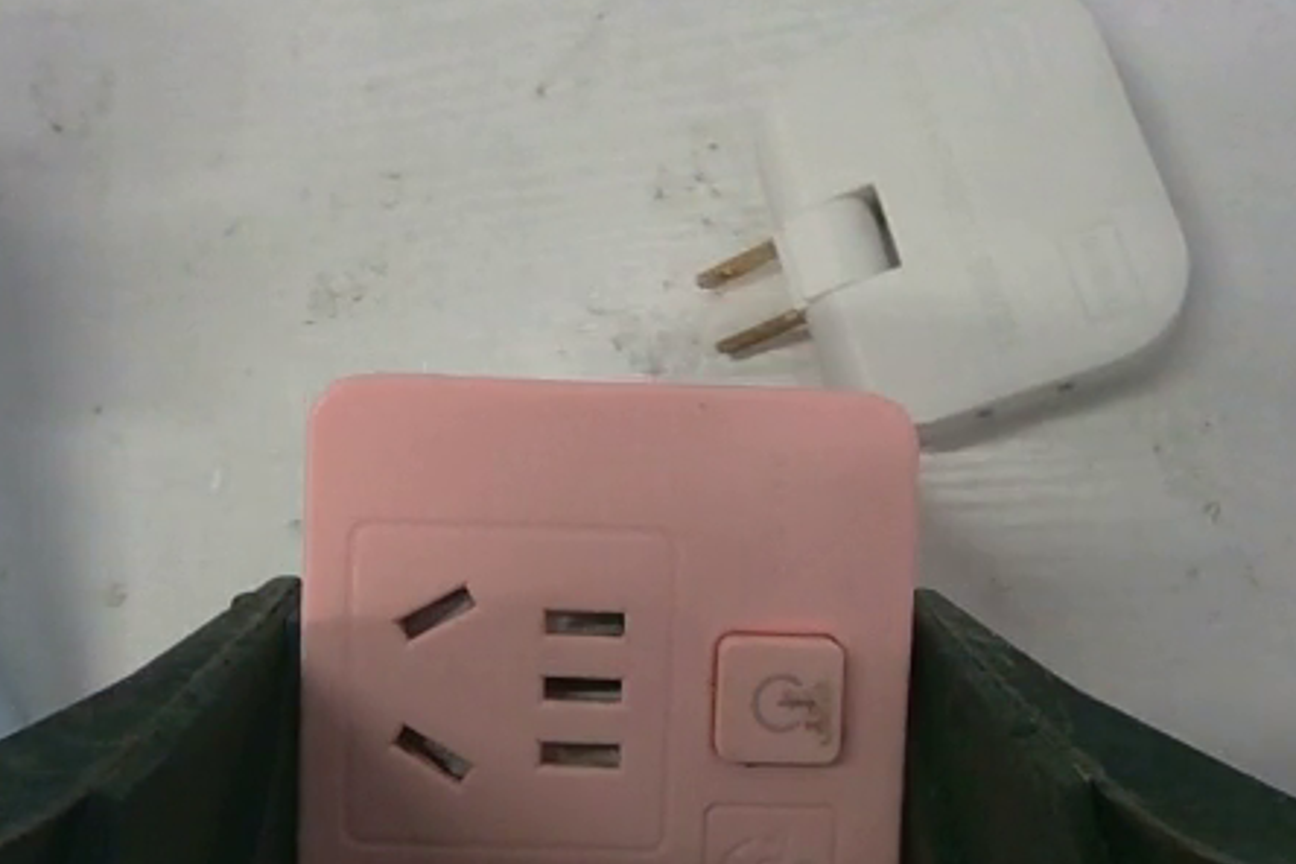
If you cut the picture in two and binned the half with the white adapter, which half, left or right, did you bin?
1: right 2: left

1

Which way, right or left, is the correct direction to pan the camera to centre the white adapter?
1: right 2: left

1

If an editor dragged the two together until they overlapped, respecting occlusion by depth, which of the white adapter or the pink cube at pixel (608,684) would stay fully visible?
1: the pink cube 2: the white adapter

1

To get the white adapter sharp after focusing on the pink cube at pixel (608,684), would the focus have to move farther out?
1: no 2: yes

2

